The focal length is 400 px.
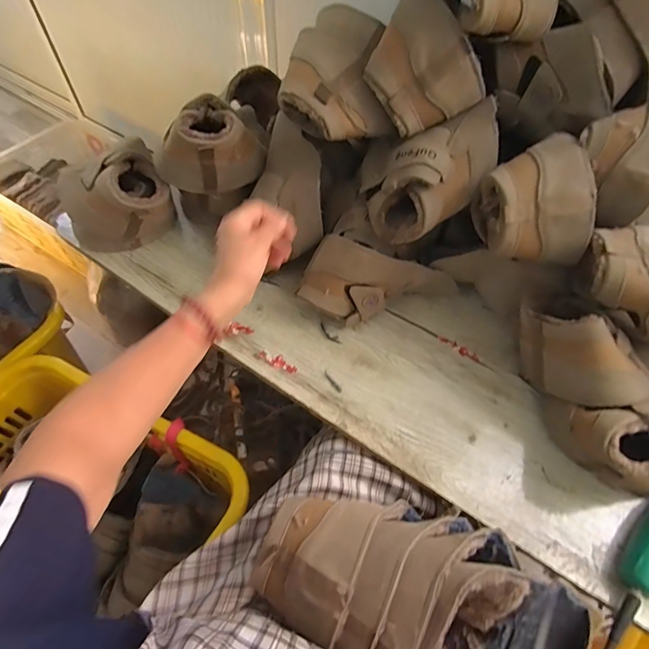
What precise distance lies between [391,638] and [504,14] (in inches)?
25.24

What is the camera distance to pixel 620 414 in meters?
0.462

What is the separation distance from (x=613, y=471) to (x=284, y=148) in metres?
0.601

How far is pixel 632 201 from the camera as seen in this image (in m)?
0.488

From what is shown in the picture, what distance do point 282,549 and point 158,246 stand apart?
55.3cm

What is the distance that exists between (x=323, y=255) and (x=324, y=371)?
17.0 centimetres

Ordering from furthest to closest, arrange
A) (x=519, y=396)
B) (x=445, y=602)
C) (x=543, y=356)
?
(x=519, y=396)
(x=543, y=356)
(x=445, y=602)

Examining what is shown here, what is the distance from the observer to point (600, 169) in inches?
18.66

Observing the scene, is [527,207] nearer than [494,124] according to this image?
Yes

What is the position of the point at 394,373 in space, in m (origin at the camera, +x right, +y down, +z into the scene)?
(0.106, 0.073, 0.604)

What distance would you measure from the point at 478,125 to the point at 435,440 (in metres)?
0.426

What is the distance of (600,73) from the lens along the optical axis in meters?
0.503

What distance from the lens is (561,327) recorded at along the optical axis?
493mm

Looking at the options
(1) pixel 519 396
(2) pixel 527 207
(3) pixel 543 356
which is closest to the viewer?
(2) pixel 527 207

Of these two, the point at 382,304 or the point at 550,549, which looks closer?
the point at 550,549

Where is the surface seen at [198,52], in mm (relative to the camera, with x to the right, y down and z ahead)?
(-602, -1297, 1950)

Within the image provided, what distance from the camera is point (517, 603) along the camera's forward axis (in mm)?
366

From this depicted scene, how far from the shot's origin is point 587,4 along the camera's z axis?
0.512 m

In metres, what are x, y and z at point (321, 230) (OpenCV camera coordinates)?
(-0.005, -0.146, 0.628)

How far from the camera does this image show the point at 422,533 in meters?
0.409

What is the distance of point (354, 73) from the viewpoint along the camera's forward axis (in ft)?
1.692

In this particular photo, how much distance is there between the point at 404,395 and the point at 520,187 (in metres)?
0.309

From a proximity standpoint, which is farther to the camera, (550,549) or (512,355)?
(512,355)
